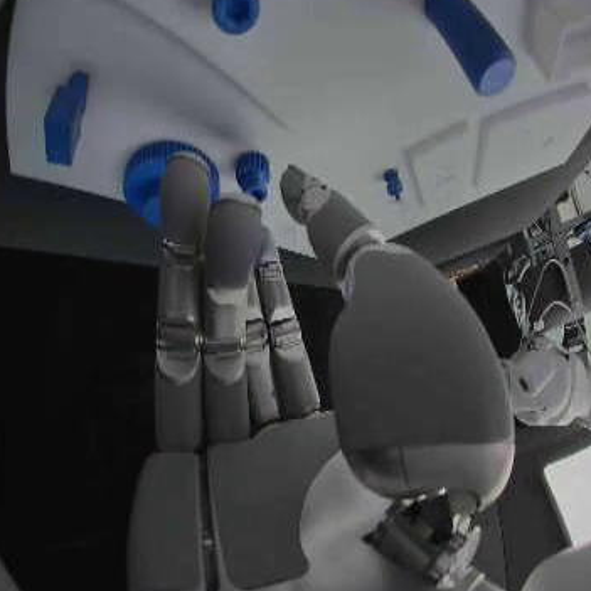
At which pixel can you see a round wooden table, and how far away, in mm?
I don't see any round wooden table in this image.
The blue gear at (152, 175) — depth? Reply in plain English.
The camera is 107 mm from the blue gear at (152, 175).
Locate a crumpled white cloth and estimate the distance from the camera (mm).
I can't see the crumpled white cloth here.
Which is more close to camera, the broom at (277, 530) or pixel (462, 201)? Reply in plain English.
No broom in view, so I can't say.
